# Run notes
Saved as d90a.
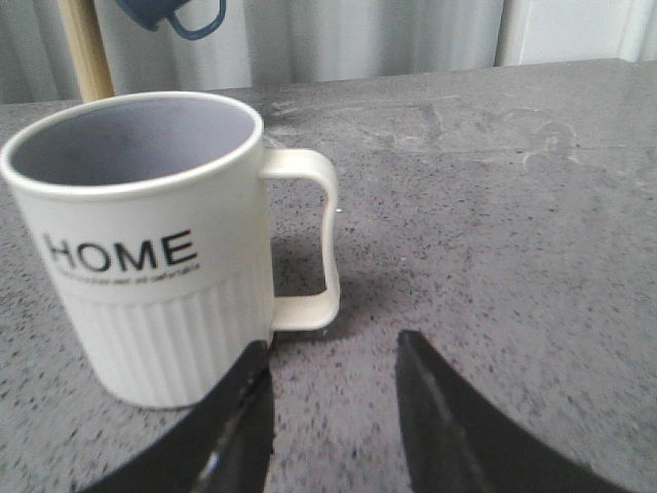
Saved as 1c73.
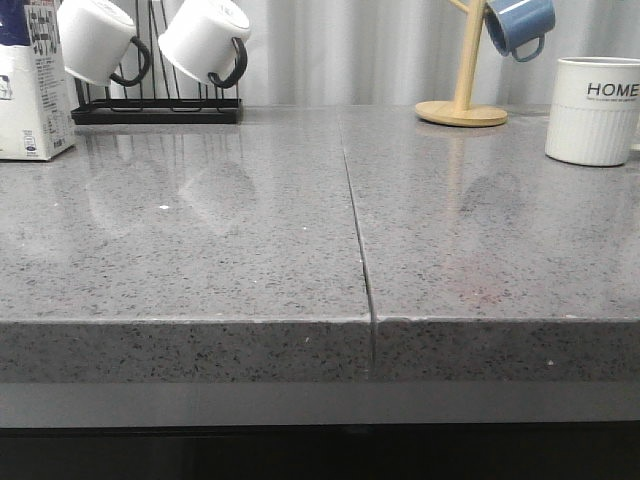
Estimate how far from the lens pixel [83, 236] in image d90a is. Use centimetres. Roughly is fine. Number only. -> 14
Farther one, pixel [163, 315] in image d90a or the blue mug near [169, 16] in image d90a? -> blue mug near [169, 16] in image d90a
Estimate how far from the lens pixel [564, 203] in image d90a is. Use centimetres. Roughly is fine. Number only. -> 31
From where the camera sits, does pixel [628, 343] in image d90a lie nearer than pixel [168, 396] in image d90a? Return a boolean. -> False
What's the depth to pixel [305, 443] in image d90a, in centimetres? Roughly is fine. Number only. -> 18
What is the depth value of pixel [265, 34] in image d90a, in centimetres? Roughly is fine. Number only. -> 52
